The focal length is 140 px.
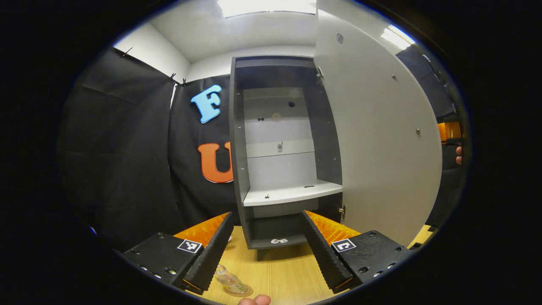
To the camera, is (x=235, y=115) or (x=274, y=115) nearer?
(x=235, y=115)

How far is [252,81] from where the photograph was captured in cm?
55.8

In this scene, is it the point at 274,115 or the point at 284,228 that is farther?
the point at 274,115

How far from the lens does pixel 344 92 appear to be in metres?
0.330

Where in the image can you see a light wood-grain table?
[283,271]

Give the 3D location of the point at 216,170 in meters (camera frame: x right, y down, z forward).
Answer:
(-0.339, 0.123, 0.808)

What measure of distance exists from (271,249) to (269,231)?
0.135 metres

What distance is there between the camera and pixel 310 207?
2.072 feet

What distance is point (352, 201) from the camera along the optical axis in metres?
0.345

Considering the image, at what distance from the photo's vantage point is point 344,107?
0.352 meters

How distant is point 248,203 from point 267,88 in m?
0.646

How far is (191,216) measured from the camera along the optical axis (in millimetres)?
773

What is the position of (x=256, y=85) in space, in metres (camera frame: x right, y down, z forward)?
(-0.067, -0.399, 0.616)

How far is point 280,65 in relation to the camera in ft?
1.398

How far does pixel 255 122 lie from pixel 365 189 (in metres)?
0.569

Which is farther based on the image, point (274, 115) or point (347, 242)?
point (274, 115)

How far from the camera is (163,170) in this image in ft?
2.292

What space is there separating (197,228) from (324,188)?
441 mm
